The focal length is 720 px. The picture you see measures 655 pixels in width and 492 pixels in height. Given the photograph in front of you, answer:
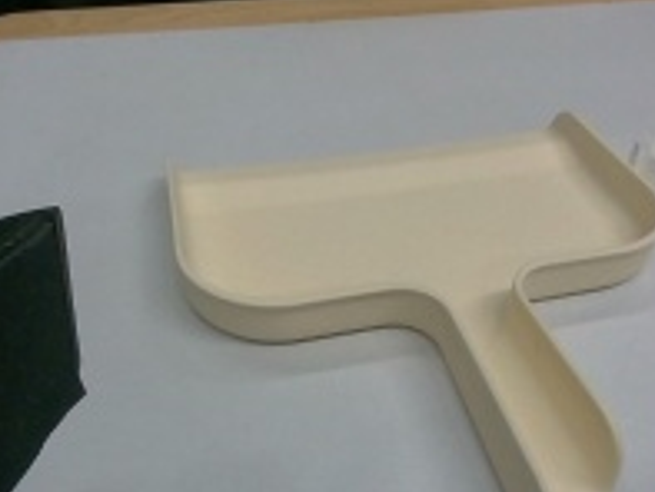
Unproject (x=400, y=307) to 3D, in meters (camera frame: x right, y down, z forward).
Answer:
(0.023, 0.019, 0.226)

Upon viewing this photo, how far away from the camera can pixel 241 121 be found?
33.3cm

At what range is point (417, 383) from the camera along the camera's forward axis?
21.5 cm

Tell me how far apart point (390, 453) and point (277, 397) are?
0.037 meters

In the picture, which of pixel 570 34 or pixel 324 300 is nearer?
pixel 324 300

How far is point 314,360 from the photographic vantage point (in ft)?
0.729

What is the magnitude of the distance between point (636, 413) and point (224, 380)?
0.393 ft

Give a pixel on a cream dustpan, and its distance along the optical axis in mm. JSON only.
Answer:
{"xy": [433, 260], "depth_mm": 255}

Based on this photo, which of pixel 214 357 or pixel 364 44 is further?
pixel 364 44

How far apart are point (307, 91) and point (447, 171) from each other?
0.309 ft

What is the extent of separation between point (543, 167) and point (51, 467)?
21.5 centimetres

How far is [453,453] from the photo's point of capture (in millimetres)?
197

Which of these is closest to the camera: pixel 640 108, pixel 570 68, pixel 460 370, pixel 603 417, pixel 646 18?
pixel 603 417

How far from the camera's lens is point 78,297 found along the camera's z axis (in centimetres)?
24.3

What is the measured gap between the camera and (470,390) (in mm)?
203

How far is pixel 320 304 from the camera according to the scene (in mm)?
219

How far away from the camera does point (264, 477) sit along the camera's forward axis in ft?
0.626

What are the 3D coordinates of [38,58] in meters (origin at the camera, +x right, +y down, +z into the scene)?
(-0.153, -0.100, 0.382)
